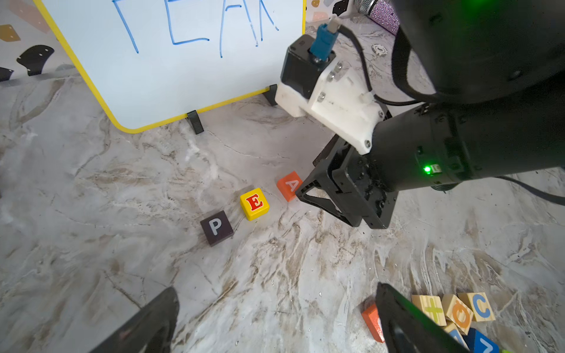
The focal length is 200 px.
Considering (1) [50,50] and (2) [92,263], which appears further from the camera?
(1) [50,50]

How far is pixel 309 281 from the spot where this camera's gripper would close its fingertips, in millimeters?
162

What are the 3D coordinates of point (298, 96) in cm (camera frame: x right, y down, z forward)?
(1.5, -6.5, 15.9)

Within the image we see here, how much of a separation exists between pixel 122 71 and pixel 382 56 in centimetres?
53.2

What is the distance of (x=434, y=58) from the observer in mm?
87

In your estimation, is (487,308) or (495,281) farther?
(495,281)

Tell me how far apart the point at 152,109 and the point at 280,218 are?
216mm

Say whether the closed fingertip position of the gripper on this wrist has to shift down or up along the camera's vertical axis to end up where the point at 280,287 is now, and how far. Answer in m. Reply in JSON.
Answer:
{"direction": "down", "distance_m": 0.064}

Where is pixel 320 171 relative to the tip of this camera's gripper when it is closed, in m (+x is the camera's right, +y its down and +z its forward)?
(0.035, -0.060, 0.075)

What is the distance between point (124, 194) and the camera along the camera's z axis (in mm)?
243

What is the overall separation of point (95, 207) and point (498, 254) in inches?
22.28

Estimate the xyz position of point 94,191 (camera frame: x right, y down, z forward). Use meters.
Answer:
(-0.222, 0.009, 0.238)

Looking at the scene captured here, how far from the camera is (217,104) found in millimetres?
305

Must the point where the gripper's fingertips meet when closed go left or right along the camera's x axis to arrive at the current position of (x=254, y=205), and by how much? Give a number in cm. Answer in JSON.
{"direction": "left", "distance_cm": 3.2}

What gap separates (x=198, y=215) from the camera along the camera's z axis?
0.819 ft

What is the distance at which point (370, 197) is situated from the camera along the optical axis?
155 mm

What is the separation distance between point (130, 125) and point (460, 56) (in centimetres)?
31.8

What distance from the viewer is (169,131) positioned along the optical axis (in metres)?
0.29

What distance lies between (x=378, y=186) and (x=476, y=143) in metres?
0.06

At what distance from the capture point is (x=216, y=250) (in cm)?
23.7

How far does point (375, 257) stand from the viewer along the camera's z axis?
0.882ft

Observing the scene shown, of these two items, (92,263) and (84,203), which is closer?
(92,263)

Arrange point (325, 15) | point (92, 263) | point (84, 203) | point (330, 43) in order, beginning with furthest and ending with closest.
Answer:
point (325, 15) > point (84, 203) > point (92, 263) > point (330, 43)

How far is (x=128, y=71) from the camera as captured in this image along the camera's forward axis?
0.23m

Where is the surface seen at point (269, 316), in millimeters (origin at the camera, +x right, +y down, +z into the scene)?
(-11, 137, 218)

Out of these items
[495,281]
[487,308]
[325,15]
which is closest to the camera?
[487,308]

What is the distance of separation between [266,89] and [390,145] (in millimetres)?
250
